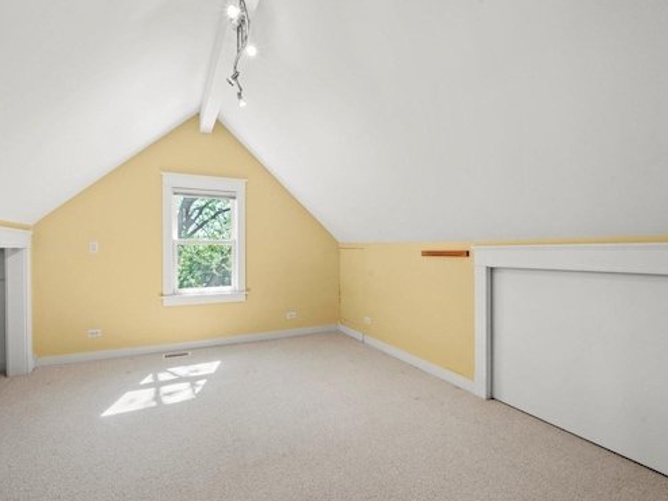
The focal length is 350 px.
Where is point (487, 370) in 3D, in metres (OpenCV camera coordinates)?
(1.24, 0.97, 3.02)

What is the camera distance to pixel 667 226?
1.95 meters

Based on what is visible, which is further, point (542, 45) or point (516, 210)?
point (516, 210)

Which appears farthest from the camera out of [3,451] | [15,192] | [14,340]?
[14,340]

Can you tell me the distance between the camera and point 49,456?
2070 millimetres

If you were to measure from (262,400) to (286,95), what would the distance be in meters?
2.62

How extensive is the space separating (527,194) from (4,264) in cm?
469

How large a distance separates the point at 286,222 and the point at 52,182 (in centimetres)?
269

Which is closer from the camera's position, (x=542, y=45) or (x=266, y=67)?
(x=542, y=45)

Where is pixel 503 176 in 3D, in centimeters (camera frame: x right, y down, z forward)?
(108, -48, 234)

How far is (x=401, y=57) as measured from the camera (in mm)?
2055

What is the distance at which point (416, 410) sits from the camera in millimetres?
2792

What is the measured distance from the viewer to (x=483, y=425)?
258 cm

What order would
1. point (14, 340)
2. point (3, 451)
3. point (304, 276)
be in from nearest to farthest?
point (3, 451) < point (14, 340) < point (304, 276)

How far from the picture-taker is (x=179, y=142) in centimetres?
421

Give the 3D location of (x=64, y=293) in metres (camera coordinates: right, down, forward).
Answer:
(-2.95, 0.46, 3.70)

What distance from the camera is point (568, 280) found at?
8.31 feet

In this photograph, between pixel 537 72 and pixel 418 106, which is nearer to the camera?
pixel 537 72

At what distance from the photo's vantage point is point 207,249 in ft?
15.3

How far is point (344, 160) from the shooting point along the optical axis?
11.1 feet

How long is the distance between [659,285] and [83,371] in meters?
4.68

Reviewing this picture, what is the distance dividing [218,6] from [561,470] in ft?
11.5

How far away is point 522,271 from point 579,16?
71.7 inches
